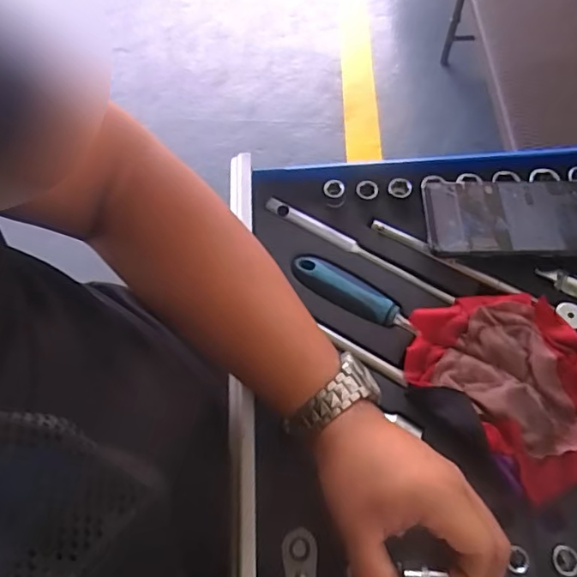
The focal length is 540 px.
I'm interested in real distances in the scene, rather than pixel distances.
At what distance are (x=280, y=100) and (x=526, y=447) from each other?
1522mm

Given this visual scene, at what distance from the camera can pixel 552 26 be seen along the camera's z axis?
124.7 centimetres

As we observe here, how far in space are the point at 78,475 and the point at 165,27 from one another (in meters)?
2.03

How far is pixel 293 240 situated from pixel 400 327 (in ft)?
0.42

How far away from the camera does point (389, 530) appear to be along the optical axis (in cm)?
32.8

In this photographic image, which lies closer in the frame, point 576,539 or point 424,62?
point 576,539

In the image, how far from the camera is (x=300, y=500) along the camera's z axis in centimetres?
41.6

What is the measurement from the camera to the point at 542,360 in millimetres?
430

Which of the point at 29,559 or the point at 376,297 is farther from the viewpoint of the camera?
the point at 376,297

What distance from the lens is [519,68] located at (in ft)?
4.13

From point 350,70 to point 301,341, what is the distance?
1659 millimetres

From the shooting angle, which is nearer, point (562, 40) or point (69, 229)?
point (69, 229)

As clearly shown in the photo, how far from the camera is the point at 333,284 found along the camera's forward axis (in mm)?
479

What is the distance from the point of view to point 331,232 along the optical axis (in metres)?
0.51

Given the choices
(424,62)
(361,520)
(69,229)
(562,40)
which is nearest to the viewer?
(361,520)

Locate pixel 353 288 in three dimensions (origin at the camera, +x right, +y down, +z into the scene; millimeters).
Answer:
(59, -3, 478)

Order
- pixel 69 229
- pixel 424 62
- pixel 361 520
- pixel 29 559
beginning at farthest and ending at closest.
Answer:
1. pixel 424 62
2. pixel 69 229
3. pixel 361 520
4. pixel 29 559

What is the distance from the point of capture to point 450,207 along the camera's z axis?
1.564ft

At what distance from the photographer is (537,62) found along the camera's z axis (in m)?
1.23

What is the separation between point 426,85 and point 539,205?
1.38m

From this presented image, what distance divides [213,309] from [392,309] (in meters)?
0.17

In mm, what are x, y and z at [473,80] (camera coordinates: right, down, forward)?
(587, -660, 1608)

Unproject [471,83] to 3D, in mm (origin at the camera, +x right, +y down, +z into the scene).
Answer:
(579, -650, 1612)
